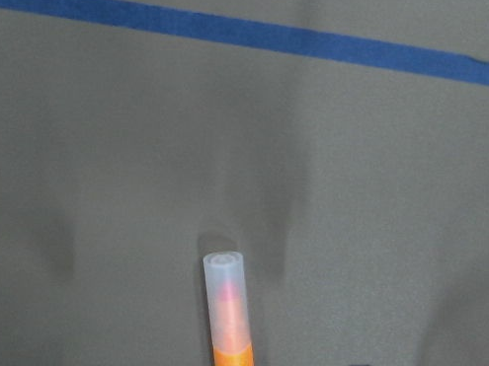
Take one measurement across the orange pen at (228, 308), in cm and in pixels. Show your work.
Real size ≈ 1.4 cm
Edges: (209, 311), (246, 307)
Size in pixels = √((246 − 209)² + (311 − 307)²) = 37 px
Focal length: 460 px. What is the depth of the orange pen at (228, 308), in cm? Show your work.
Depth = focal length × real size / size in pixels = 460 × 1.4 / 37 = 17.4 cm
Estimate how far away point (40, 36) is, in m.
0.180
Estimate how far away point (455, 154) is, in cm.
18.0
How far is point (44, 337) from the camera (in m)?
0.194
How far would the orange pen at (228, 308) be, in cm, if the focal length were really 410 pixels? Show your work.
Depth = focal length × real size / size in pixels = 410 × 1.4 / 37 = 15.5 cm
